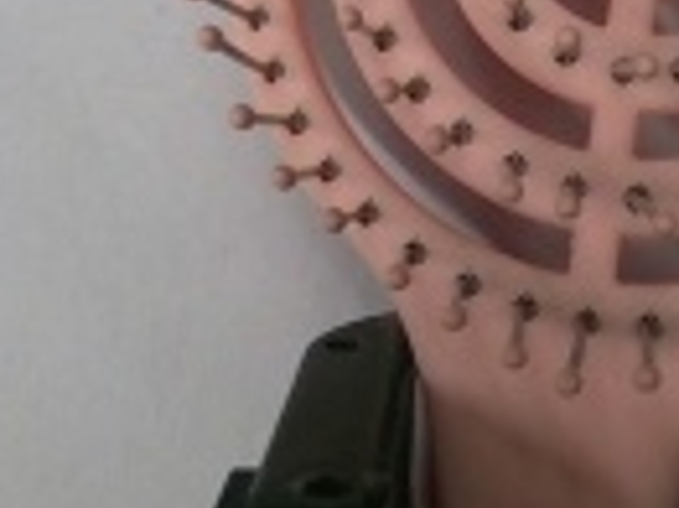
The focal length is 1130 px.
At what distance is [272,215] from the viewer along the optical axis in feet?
0.360

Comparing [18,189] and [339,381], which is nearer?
[339,381]

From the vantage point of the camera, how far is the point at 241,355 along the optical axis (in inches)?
4.39

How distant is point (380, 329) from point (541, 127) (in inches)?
1.01

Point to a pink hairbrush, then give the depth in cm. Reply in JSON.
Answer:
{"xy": [655, 12], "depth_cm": 7.7}

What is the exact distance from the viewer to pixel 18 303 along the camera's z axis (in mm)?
115

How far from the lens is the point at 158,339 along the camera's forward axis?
4.44 inches

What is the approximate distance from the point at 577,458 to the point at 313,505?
0.076 feet

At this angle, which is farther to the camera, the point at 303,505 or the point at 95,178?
the point at 95,178

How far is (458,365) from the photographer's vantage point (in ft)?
0.273

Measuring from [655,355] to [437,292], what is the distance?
0.016 meters

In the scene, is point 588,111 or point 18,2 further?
point 18,2

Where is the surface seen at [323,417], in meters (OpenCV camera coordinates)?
(-0.001, 0.011, 0.079)

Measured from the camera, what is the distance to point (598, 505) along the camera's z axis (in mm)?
82

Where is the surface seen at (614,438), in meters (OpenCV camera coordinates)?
(0.020, 0.014, 0.081)

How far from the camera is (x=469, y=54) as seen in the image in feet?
0.263

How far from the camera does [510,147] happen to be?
79 millimetres

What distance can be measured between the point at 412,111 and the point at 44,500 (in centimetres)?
6.1
